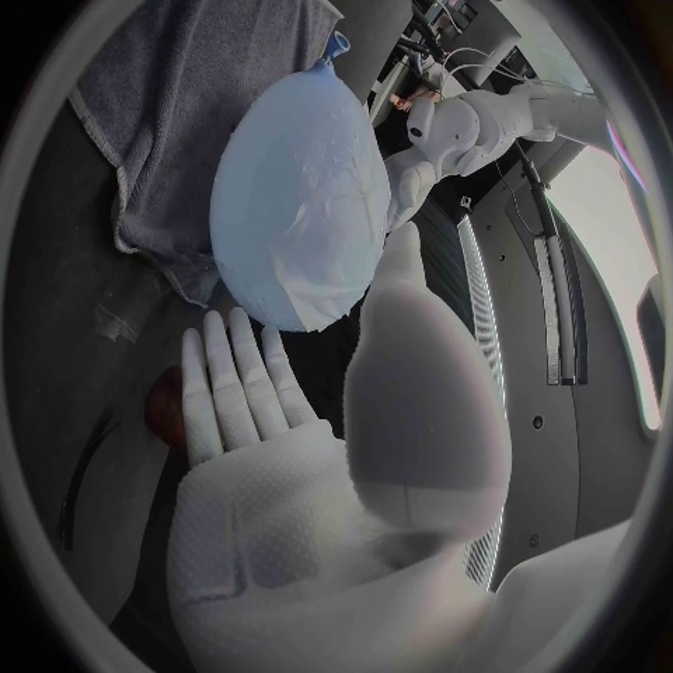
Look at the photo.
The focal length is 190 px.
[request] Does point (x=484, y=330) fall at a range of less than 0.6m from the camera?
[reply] no
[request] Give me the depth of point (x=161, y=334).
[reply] 0.16m
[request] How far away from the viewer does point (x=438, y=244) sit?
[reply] 1.67m
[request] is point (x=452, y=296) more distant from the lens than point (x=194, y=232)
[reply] yes
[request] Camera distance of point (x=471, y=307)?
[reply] 1.58m
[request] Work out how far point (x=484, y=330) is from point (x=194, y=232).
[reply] 1.93m
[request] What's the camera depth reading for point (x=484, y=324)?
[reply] 1.38m
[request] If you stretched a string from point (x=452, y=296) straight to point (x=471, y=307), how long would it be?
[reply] 0.38m
